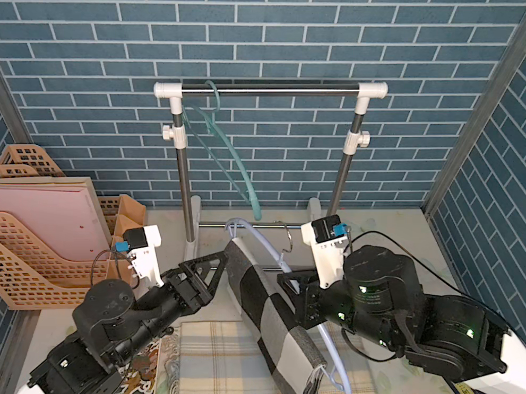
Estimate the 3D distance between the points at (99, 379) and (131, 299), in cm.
10.9
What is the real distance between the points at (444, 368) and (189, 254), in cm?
75.1
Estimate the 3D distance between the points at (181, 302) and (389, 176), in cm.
89.2
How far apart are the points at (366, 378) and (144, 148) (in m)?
0.82
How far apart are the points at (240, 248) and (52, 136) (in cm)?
65.9
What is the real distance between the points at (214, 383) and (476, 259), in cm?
76.9
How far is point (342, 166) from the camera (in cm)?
87.6
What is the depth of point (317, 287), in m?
0.51
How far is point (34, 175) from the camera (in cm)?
97.0
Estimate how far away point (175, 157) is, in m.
0.87
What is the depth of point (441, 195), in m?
1.21
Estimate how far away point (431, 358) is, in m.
0.40
